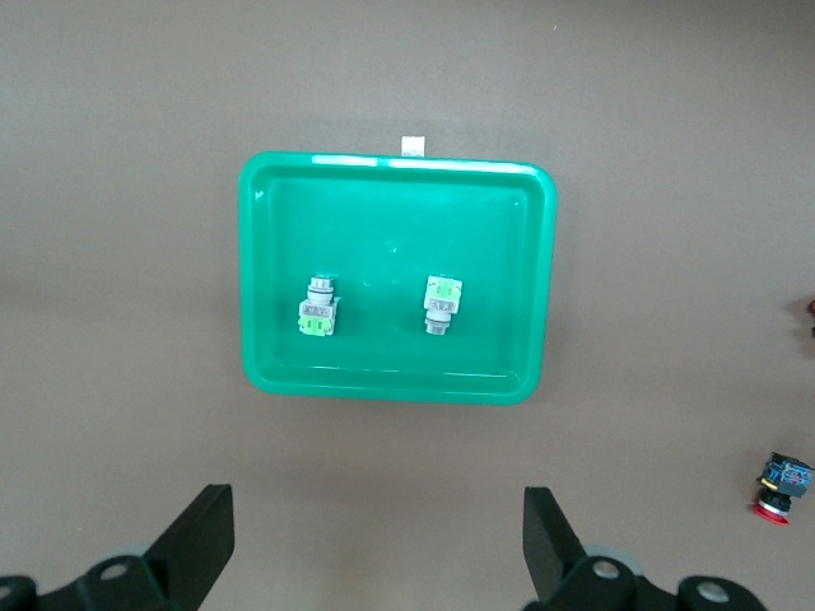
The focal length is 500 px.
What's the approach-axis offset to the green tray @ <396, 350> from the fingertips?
16.3 inches.
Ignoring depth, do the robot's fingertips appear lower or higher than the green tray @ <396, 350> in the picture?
Lower.
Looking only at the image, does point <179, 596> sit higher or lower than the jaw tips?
Lower.
